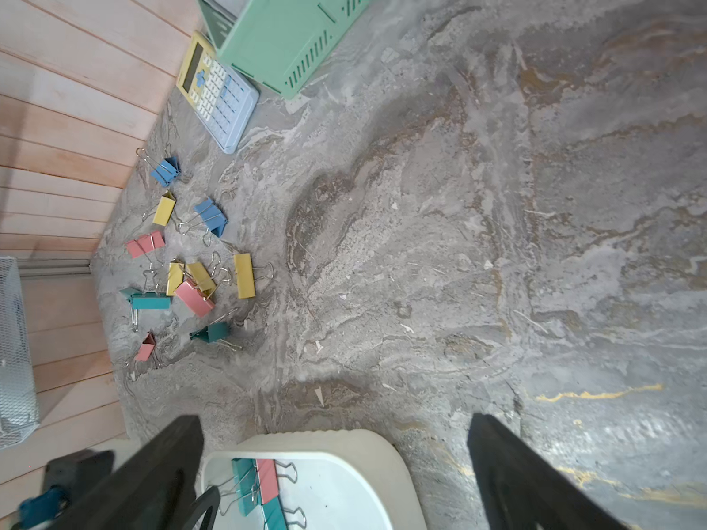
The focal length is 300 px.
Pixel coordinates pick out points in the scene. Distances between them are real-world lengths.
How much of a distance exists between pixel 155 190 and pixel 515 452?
1.966ft

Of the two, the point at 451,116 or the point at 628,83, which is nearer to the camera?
the point at 628,83

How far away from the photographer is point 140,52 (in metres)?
0.43

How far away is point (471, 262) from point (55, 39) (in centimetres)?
58.9

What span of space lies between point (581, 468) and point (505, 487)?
0.17m

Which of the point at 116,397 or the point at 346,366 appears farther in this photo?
the point at 116,397

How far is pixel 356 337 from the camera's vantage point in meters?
0.29

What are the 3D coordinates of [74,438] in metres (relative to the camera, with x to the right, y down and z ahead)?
(-0.596, 0.346, 0.600)

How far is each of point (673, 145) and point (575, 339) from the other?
11.5cm

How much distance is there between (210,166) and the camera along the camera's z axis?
16.08 inches

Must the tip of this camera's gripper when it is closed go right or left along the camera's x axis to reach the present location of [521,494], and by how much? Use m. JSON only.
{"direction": "right", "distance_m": 0.047}

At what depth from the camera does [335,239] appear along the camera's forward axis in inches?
11.73

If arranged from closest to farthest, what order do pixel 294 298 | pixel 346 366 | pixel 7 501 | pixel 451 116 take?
pixel 451 116, pixel 346 366, pixel 294 298, pixel 7 501

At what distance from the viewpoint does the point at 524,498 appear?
3.01 inches

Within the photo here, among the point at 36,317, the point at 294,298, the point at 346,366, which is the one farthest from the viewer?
the point at 36,317

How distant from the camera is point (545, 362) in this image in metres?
0.21

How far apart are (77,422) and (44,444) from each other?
5.6 cm

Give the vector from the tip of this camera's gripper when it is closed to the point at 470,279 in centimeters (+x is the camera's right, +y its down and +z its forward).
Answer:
(9.3, -3.9, 13.6)

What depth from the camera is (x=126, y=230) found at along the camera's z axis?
577 millimetres

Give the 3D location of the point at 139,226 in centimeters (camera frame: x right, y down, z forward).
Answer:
(-41.1, -6.8, 54.4)

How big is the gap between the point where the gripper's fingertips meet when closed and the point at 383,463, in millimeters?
169

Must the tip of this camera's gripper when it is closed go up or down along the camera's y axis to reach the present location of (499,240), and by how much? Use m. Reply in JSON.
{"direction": "up", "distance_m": 0.067}

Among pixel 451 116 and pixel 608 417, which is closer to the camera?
pixel 608 417

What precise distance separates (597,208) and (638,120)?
0.05 m

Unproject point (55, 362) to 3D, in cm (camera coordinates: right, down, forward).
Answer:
(-67.1, 20.5, 63.0)

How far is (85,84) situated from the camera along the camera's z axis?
43.4 centimetres

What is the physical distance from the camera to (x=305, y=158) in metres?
0.32
